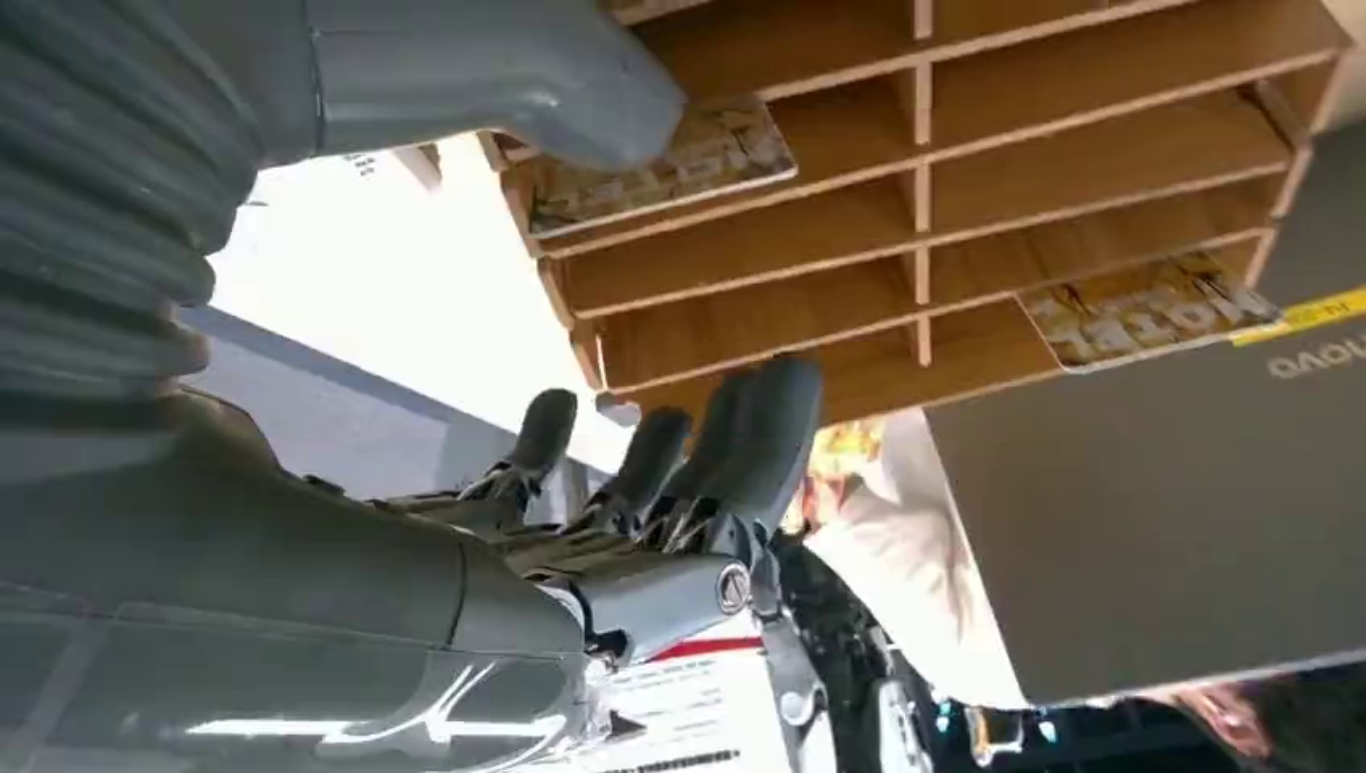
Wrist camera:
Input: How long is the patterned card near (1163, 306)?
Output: About 5.3 cm, I think.
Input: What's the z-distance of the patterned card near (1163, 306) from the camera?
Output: Maybe 18.7 cm.
